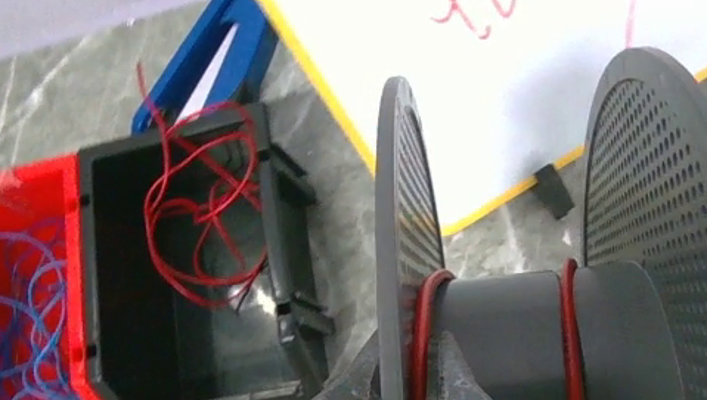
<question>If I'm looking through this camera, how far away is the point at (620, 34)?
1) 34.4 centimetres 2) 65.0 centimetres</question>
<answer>1) 34.4 centimetres</answer>
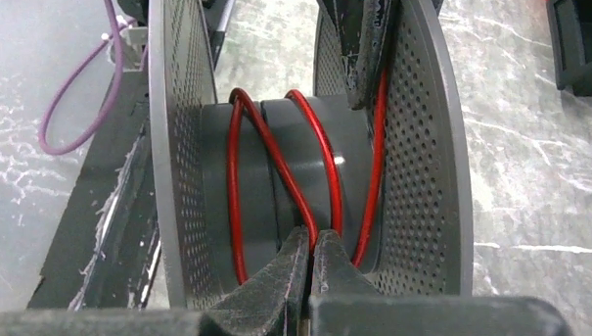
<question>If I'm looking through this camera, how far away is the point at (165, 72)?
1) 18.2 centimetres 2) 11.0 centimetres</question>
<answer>2) 11.0 centimetres</answer>
